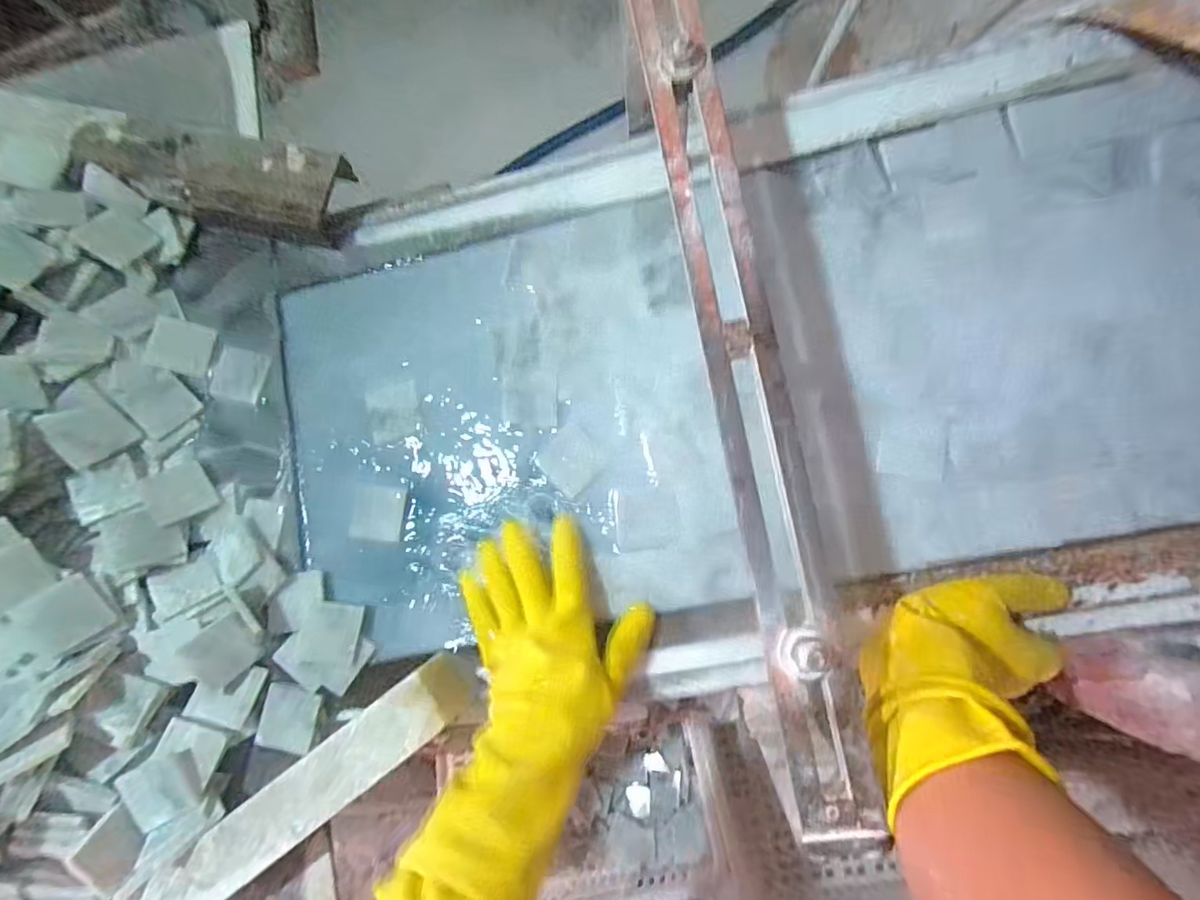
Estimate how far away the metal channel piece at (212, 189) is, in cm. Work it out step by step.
Endpoints: (72, 149), (330, 200)
Actual size ≈ 24.8 cm
Size in pixels = √((330 − 72)² + (200 − 149)²) = 263 px
Focal length ≈ 550 px
Depth = focal length × actual size ÷ size in pixels = 550 × 24.8 ÷ 263 = 51.9 cm
